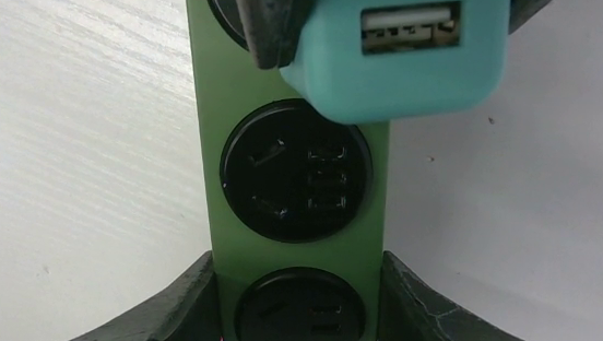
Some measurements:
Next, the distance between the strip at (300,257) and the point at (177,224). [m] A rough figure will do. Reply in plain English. Straight-line distance, the strip at (300,257) to the point at (177,224): 0.06 metres.
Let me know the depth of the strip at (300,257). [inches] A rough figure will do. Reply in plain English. Relative to the camera, the strip at (300,257) sits at a depth of 5 inches.
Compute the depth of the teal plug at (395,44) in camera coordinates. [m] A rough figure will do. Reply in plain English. Seen from the camera, the teal plug at (395,44) lies at a depth of 0.06 metres.
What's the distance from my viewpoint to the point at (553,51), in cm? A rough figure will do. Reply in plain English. The camera is separated from the point at (553,51) by 14 centimetres.
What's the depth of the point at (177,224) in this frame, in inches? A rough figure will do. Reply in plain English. The estimated depth of the point at (177,224) from the camera is 6 inches.
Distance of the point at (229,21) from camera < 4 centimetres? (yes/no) No
